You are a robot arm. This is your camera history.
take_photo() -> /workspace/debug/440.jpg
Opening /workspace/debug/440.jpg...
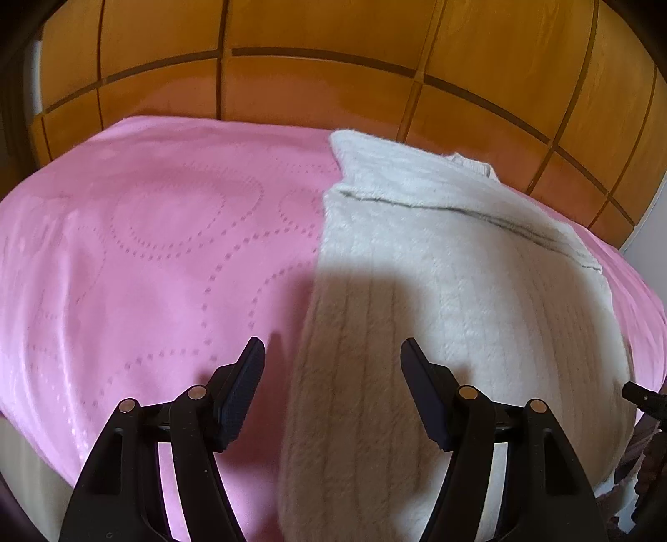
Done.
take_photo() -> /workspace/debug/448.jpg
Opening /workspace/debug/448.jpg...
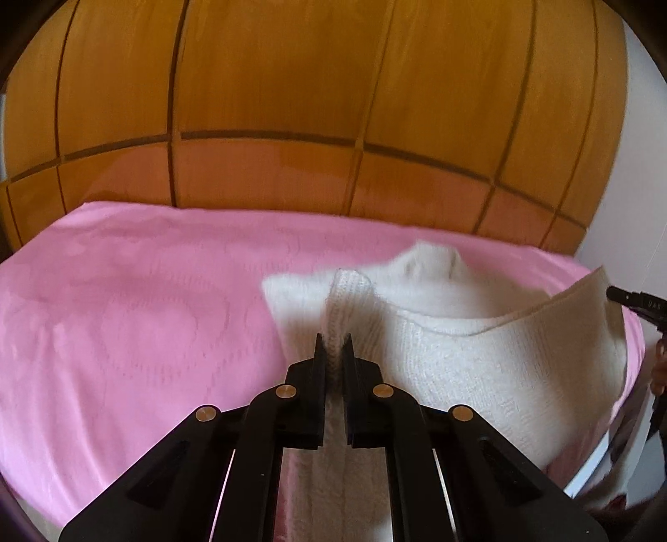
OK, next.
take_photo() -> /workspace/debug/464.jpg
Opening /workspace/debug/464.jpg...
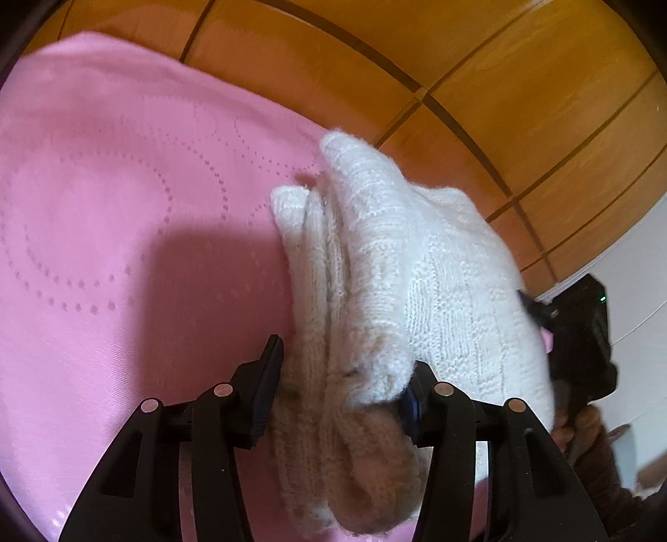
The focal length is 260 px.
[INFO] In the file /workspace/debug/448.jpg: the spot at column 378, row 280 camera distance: 32 cm.
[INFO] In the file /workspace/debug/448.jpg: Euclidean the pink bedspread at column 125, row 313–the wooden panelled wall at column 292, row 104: 42 cm.
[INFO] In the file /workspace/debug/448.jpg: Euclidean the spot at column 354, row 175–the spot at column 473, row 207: 33 cm.
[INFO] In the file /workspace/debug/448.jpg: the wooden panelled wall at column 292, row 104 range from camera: 38 cm.
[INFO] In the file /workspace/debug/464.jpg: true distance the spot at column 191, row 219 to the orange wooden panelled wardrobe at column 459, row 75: 43 cm.
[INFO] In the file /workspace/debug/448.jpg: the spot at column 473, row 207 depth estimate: 56 cm.
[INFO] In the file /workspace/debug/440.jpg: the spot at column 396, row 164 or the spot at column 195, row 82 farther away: The spot at column 195, row 82.
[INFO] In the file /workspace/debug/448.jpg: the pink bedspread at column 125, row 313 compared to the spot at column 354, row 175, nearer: The pink bedspread at column 125, row 313.
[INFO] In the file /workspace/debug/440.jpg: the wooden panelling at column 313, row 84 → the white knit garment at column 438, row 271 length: 43 cm.
